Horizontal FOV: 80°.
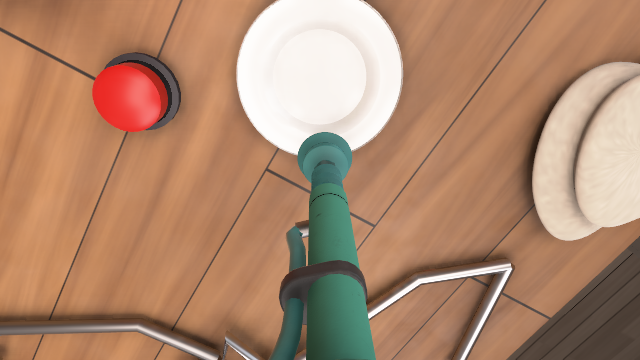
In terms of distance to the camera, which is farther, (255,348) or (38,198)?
(255,348)

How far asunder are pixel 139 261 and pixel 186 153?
11.0 cm

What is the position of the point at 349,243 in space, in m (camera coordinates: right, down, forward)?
(0.010, 0.022, 0.136)

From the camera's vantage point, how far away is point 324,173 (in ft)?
0.627

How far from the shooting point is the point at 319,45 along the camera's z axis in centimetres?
25.2

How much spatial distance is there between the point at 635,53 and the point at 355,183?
21.1cm

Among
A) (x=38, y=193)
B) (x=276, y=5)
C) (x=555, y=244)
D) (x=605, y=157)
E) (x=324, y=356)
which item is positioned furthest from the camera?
(x=555, y=244)

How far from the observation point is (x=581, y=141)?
265mm

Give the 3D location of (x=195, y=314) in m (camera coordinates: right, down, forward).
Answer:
(-0.113, 0.122, 0.349)

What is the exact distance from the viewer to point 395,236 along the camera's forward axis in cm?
32.0

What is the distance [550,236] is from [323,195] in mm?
251

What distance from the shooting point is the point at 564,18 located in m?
0.253

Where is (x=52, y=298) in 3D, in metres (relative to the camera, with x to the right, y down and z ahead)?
(-0.235, 0.104, 0.339)

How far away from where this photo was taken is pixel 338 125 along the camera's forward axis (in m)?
0.272

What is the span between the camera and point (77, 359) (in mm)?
369

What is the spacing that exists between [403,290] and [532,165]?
0.471 ft

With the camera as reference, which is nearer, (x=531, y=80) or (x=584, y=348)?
(x=531, y=80)

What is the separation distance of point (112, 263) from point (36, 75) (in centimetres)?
15.6

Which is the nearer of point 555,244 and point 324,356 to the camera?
point 324,356

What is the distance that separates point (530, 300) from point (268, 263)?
0.786ft

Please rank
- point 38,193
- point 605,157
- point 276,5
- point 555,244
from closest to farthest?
point 276,5, point 605,157, point 38,193, point 555,244

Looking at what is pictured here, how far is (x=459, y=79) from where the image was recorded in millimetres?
268

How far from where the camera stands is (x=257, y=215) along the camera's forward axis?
30.9cm
